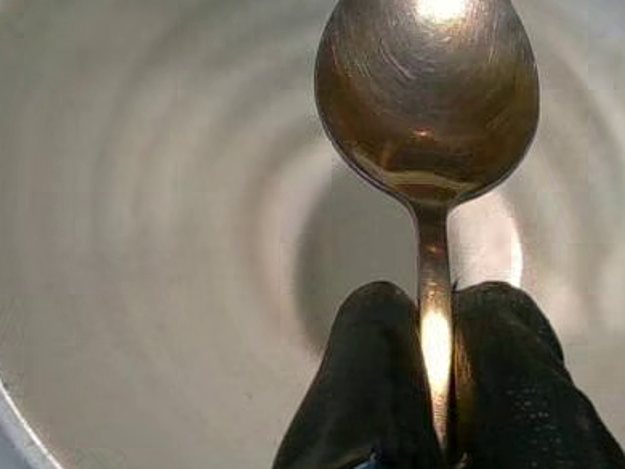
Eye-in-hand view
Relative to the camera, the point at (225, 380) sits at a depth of 135 mm.
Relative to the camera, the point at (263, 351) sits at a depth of 146 mm.
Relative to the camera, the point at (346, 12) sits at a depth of 120 mm.
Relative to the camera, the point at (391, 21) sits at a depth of 115 mm.
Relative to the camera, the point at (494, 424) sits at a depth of 64 mm.
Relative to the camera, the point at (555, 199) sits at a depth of 161 mm.
